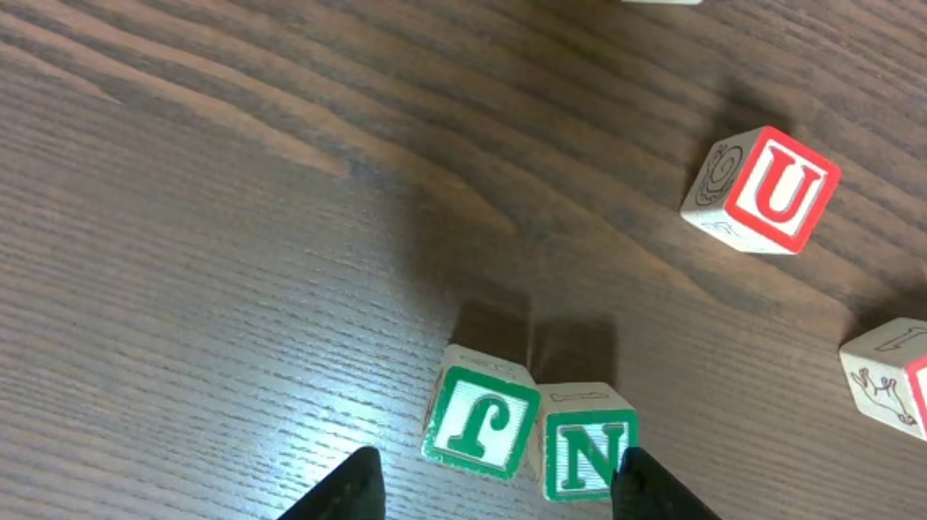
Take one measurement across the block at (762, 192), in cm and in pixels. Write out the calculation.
True span ≈ 4.1 cm
Edge pixels: (705, 161), (817, 222)
Span in pixels = √((817 − 705)² + (222 − 161)²) = 128 px
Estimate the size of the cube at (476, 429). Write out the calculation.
True span ≈ 3.5 cm
Edge pixels: (464, 468), (498, 358)
Span in pixels = √((498 − 464)² + (468 − 358)²) = 115 px
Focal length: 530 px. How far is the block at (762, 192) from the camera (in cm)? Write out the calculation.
Depth = focal length × true span ÷ span in pixels = 530 × 4.1 ÷ 128 = 17.0 cm
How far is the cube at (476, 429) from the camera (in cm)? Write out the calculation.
Depth = focal length × true span ÷ span in pixels = 530 × 3.5 ÷ 115 = 16.1 cm
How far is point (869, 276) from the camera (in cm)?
20.0
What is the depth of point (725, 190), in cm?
16.3
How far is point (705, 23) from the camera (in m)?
0.183
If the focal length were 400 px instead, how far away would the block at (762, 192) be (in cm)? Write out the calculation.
Depth = focal length × true span ÷ span in pixels = 400 × 4.1 ÷ 128 = 12.8 cm
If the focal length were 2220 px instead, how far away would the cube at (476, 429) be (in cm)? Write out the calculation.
Depth = focal length × true span ÷ span in pixels = 2220 × 3.5 ÷ 115 = 67.6 cm
